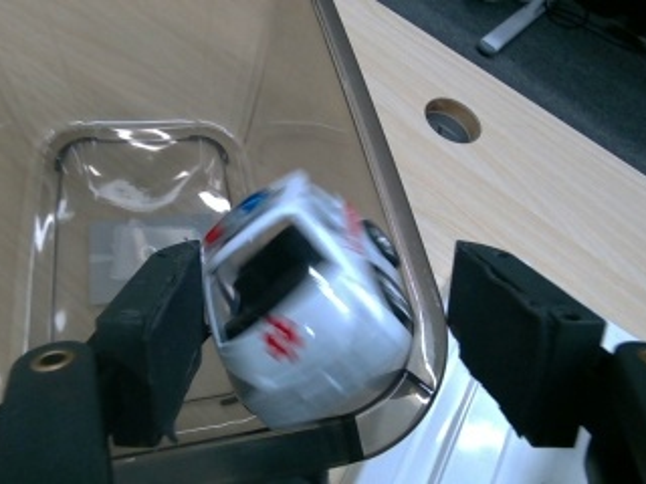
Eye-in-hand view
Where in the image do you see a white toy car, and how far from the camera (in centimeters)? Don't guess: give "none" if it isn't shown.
<307, 303>, 8.9 centimeters
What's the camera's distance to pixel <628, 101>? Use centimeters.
164.1 centimeters.
